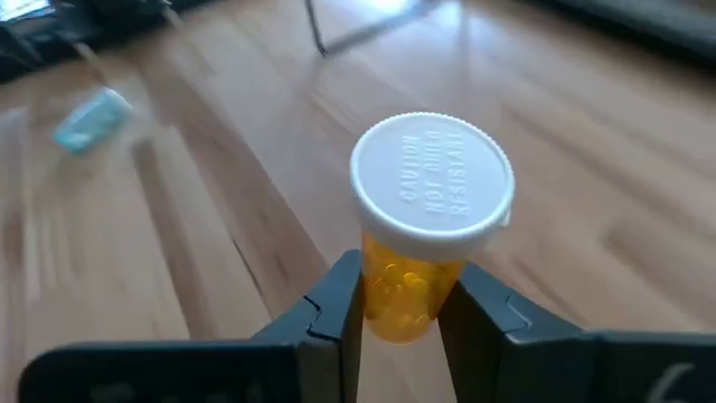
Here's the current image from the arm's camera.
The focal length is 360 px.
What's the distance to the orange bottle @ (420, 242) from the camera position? 5.5 cm
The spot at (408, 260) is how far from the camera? 6.6 cm
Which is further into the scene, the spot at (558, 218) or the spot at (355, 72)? the spot at (355, 72)
